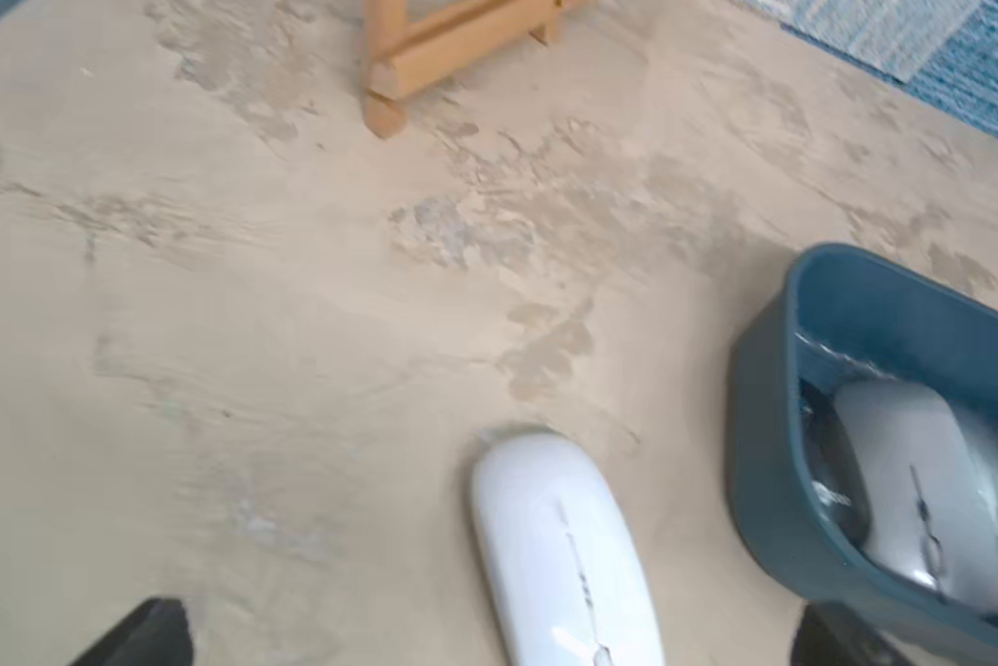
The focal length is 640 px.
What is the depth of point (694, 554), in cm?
28.6
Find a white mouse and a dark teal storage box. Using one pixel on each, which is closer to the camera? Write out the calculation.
White mouse: pixel (570, 592), depth ~ 23.3 cm
Dark teal storage box: pixel (856, 306), depth ~ 34.2 cm
Depths: 23.3 < 34.2
Closer to the camera: white mouse
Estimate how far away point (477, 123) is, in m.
0.384
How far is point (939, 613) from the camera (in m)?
0.231
